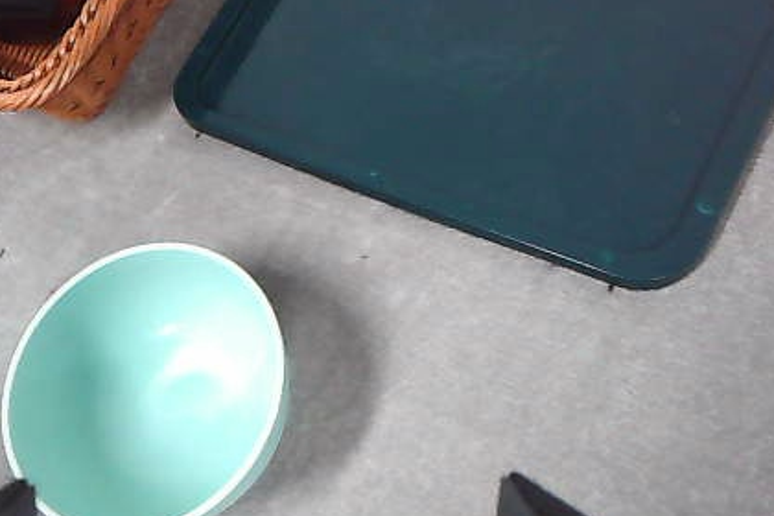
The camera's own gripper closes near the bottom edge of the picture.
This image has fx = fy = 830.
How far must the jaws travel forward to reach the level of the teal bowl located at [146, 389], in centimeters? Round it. 23cm.
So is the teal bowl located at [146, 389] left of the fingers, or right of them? Going by the photo, left.
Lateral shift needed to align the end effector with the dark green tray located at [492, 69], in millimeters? Roughly 105mm right.
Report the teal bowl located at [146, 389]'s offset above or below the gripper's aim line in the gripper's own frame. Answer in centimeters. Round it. Move 10cm down.
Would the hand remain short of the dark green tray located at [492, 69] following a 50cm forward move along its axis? No.
